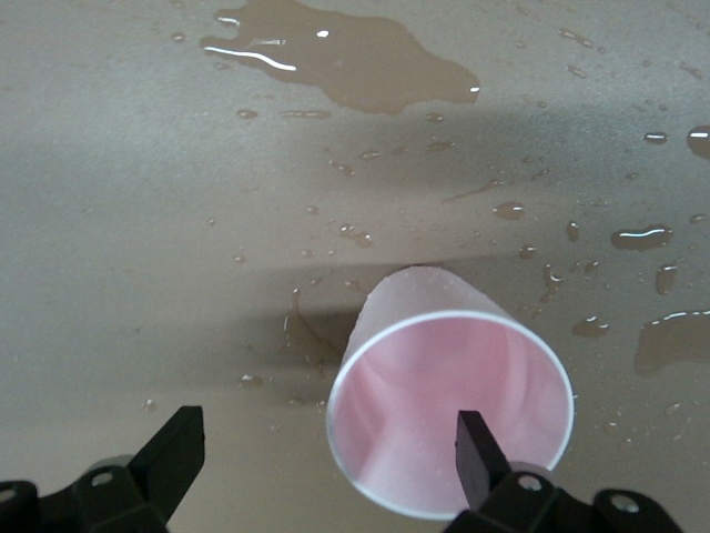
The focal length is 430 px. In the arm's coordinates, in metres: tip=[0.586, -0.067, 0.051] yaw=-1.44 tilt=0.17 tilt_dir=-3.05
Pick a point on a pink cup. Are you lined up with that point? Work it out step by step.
Pink cup: pixel (448, 405)
Spot straight below the gripper: (339, 361)
Gap right in the picture ≈ 0.051 m
Gap up in the picture ≈ -0.007 m
Picture right, in the arm's axes = (cos(yaw), sin(yaw)) = (cos(-1.44), sin(-1.44)) = (0.130, -0.991)
Picture up, in the arm's axes = (-sin(yaw), cos(yaw)) = (0.991, 0.130)
Move = gap right × picture right + gap up × picture up = 0.051 × (0.130, -0.991) + (-0.007) × (0.991, 0.130) = (0.000, -0.051) m
Target = tip + move = (0.586, -0.067) + (0.000, -0.051) = (0.586, -0.118) m
Length of the move = √(0.000² + (-0.051)²) = 0.051 m
Lined up (within 0.02 m)? 0.051 ≥ 0.02, so no
